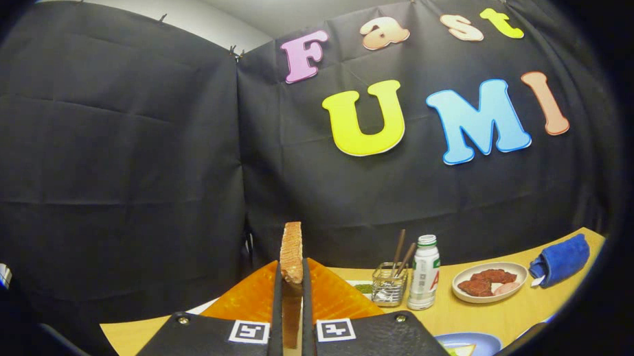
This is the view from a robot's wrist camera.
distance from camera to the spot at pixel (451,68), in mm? 616 mm.
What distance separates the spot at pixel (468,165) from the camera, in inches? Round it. 23 in.
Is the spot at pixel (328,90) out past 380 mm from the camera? Yes.
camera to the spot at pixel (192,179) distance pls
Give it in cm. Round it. 75 cm.
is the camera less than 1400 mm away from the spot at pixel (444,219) Yes.
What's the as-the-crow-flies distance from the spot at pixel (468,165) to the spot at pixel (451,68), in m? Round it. 0.42 m.
